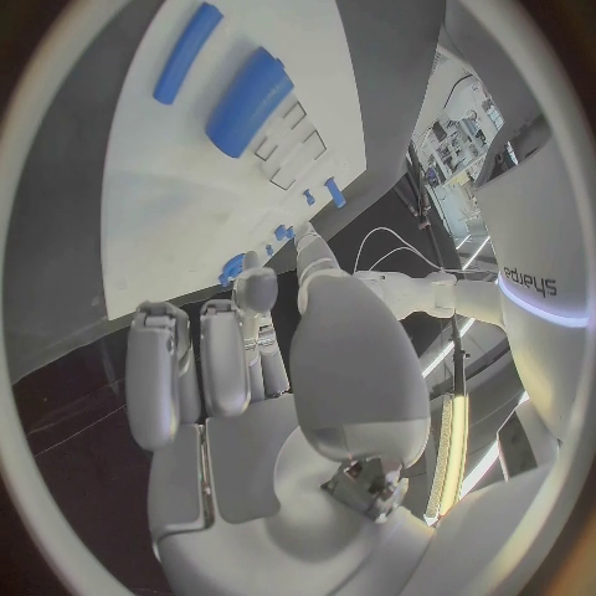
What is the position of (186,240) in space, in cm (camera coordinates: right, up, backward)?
(-13.4, 5.8, -18.4)

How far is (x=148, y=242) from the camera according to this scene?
0.453ft

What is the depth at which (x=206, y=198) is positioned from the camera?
152mm

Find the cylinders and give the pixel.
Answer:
(250,102)

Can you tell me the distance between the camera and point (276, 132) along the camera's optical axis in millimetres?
123

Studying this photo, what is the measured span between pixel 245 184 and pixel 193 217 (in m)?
0.067

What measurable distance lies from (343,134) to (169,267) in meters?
0.287

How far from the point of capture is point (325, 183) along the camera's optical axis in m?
0.265

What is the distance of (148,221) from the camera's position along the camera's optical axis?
119 mm

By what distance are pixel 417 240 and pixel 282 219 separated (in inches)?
27.42

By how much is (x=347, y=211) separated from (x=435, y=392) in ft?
8.992

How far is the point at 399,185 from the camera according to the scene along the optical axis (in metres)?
0.633

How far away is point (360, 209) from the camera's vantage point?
0.620 metres

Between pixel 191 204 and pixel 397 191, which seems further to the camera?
pixel 397 191

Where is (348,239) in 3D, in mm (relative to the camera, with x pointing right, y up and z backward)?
(272, 226, -763)

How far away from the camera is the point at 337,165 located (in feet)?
0.807

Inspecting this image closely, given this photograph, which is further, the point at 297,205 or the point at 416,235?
the point at 416,235

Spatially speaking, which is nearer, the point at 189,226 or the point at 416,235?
the point at 189,226
